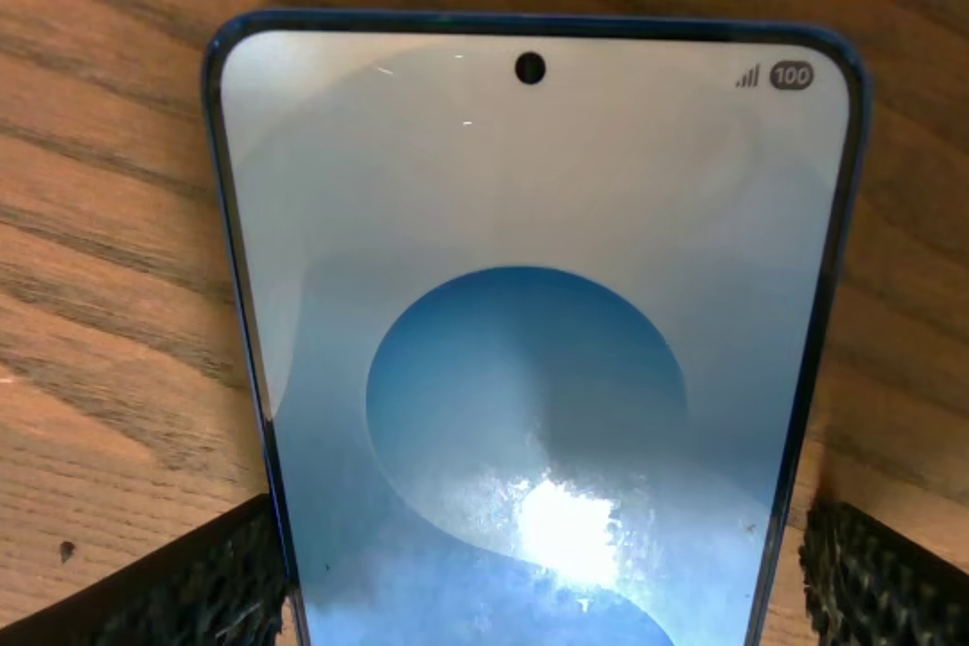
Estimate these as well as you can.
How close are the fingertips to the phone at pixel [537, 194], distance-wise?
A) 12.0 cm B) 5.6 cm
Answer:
B
